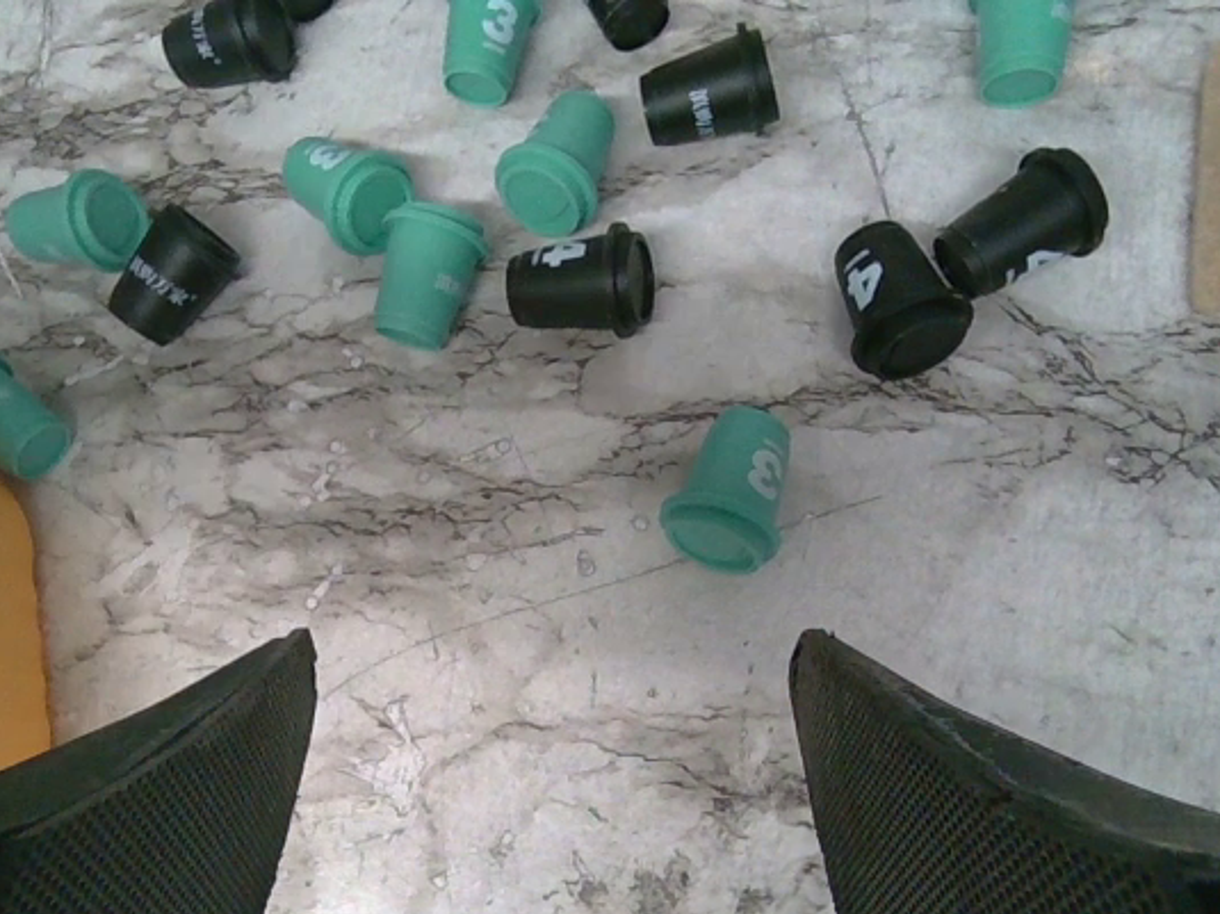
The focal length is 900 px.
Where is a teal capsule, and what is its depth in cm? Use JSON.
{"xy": [733, 491], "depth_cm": 25.6}
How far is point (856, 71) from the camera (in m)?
0.320
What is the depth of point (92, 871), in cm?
8.0
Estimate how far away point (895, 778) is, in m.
0.103
